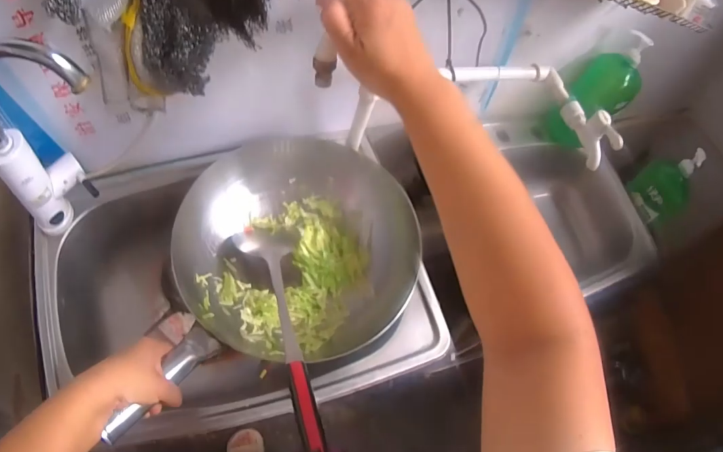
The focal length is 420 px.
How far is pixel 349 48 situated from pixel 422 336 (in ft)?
1.28

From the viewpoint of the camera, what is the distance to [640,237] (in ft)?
2.40

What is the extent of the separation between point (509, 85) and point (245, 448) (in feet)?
3.83

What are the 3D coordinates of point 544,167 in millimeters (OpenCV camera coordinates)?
(384, -115, 806)

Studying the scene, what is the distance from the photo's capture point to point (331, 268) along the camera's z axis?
59.4 centimetres

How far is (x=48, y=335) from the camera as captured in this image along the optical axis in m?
0.41

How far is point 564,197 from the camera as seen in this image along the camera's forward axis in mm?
819

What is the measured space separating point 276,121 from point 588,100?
0.58 m

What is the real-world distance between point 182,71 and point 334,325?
362 mm

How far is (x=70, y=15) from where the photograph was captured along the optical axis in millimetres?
267

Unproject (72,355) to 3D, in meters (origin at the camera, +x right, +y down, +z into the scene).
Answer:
(-0.388, 0.188, 0.456)

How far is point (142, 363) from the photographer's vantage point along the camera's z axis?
339 mm

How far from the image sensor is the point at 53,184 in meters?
0.42

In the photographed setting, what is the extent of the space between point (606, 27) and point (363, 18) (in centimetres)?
58.7

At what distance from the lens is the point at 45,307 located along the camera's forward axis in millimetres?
422

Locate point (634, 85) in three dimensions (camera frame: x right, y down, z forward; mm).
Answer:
(529, -249, 639)

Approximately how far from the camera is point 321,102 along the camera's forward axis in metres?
0.62
